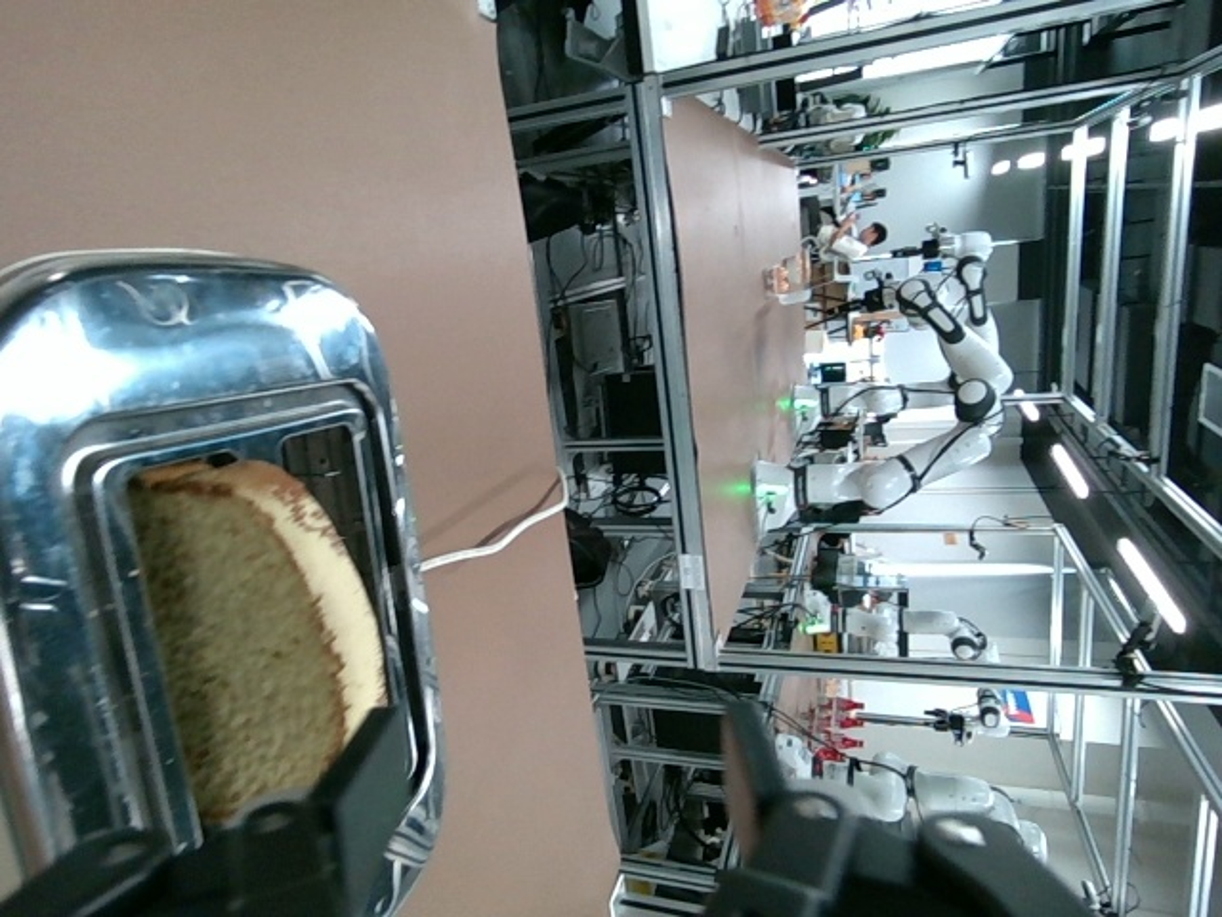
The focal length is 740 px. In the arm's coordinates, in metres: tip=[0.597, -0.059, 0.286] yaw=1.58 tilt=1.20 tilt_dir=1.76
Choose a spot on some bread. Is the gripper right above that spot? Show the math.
Bread: pixel (251, 640)
Where the gripper would land: (261, 694)
Offset right in the image ≈ -0.002 m
Offset up in the image ≈ 0.015 m
Image right, in the arm's axes = (cos(yaw), sin(yaw)) = (cos(1.58), sin(1.58)) = (-0.009, 1.000)
Image up, in the arm's axes = (-sin(yaw), cos(yaw)) = (-1.000, -0.009)
Move = offset right × image right + offset up × image up = -0.002 × (-0.009, 1.000) + 0.015 × (-1.000, -0.009) = (-0.015, -0.002) m
Goal = tip + move = (0.597, -0.059) + (-0.015, -0.002) = (0.582, -0.061) m
Distance to move = √((-0.015)² + (-0.002)²) = 0.015 m
Lined up (within 0.02 m)? 0.015 < 0.02, so yes
